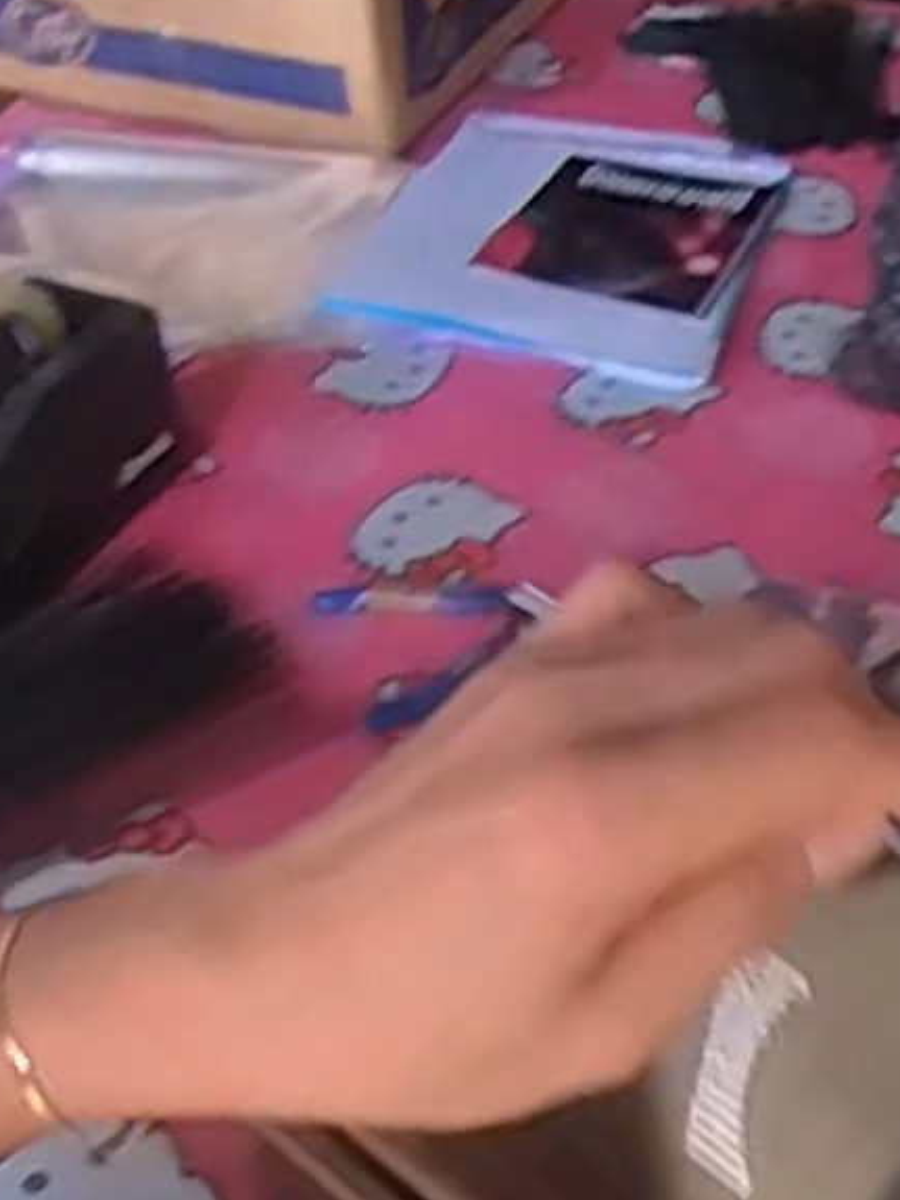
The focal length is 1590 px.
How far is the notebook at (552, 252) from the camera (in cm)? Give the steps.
Edges: (318, 311), (788, 169)
True span ~ 30.2 cm
Span in pixels = sqrt((788 - 318)**2 + (311 - 169)**2) = 491 px
Distance from the camera = focal length * true span / span in pixels = 1590 * 30.2 / 491 = 97.8 cm
